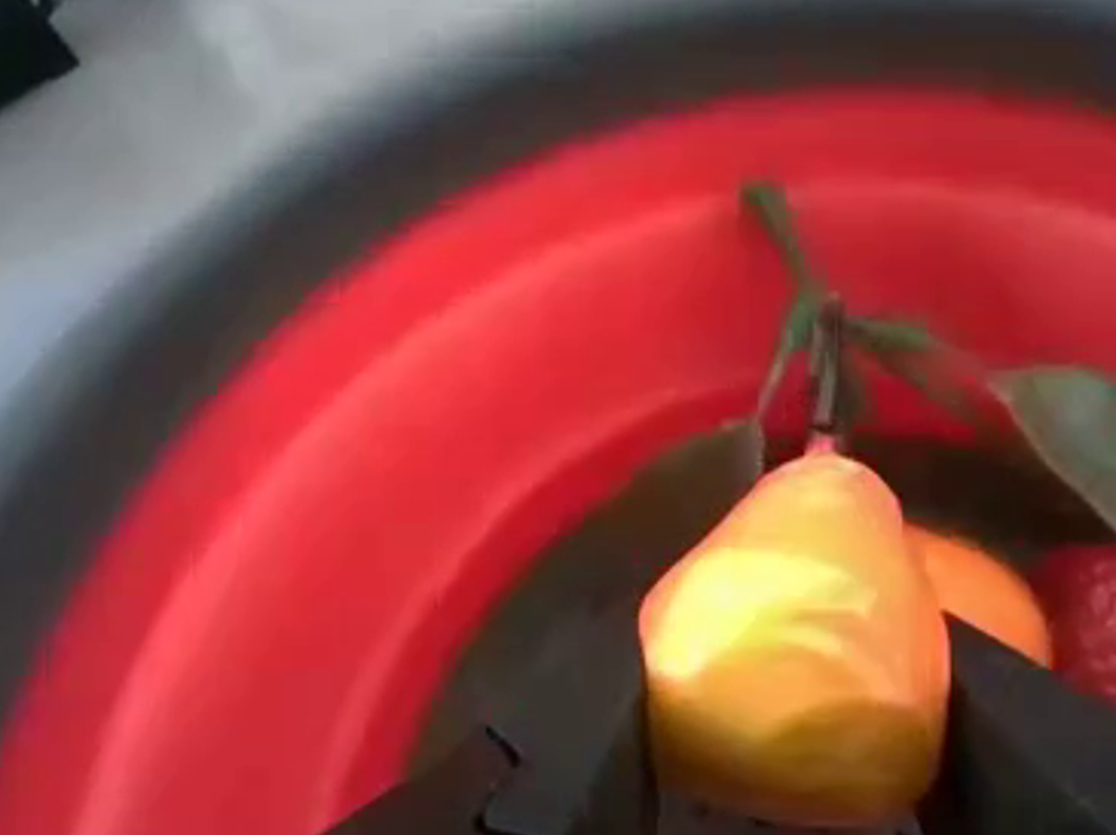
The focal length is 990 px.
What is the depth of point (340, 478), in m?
0.14
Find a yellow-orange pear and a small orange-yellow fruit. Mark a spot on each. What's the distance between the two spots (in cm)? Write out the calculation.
Yellow-orange pear: pixel (793, 631), depth: about 8.4 cm
Small orange-yellow fruit: pixel (982, 594), depth: about 12.9 cm
Difference in the image plane: about 3.0 cm
Depth difference = 12.9 - 8.4 = 4.5 cm
Total distance = sqrt(difference in the image plane^2 + depth difference^2) = sqrt(3.0^2 + 4.5^2) = 5.4 cm
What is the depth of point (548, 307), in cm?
14.5
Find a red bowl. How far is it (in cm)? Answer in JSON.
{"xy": [542, 337], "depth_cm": 14.6}
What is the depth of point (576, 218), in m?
0.14
